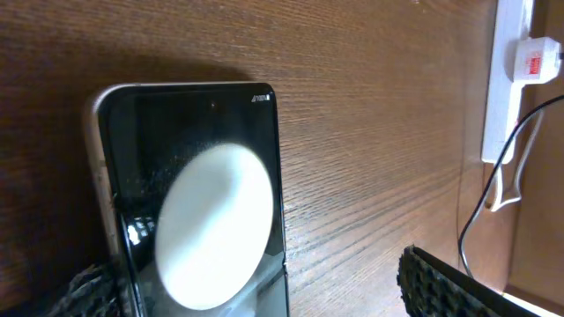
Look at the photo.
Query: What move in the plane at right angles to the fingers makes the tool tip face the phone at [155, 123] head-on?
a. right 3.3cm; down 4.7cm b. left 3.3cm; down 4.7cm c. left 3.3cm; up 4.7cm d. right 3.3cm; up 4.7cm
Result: c
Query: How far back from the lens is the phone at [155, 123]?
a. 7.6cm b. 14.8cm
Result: a
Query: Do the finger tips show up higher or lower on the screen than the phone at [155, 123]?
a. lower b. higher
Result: a
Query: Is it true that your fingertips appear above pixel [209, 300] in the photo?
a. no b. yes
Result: b
